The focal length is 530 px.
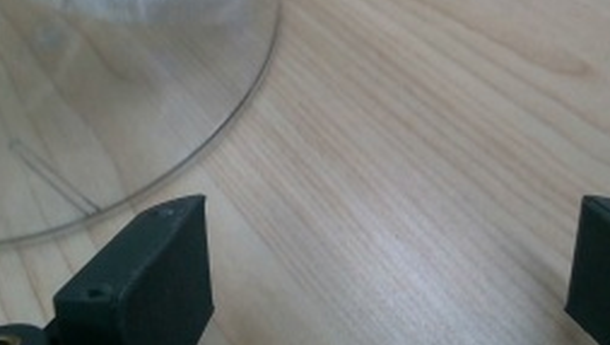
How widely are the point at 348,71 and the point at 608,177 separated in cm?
7.2

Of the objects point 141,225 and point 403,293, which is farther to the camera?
point 403,293

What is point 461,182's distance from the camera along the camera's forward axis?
12.4cm

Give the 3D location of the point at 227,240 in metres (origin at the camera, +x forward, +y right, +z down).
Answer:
(0.125, -0.018, 0.016)

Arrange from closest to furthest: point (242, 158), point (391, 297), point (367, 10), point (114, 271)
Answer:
1. point (114, 271)
2. point (391, 297)
3. point (242, 158)
4. point (367, 10)

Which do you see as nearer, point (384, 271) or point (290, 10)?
point (384, 271)

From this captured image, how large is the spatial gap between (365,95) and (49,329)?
97 mm

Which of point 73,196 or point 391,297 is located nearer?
point 391,297

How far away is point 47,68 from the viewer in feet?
0.538

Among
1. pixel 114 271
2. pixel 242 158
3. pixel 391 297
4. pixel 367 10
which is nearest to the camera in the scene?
pixel 114 271

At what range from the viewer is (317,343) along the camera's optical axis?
109 millimetres

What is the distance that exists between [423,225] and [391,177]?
0.049ft

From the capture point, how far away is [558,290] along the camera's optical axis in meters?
0.107

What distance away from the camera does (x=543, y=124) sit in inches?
5.07

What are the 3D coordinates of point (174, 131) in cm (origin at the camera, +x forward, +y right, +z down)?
(14.4, -3.4, -1.1)

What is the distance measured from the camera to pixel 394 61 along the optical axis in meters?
0.147

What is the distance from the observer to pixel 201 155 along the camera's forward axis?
139mm

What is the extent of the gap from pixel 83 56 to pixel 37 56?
15 millimetres

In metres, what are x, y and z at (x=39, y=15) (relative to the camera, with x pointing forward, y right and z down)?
(0.178, -0.085, -0.050)

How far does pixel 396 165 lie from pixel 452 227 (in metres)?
0.021

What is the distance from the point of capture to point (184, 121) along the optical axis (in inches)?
5.72

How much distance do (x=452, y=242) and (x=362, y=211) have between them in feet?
0.072

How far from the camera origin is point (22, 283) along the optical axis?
127 millimetres
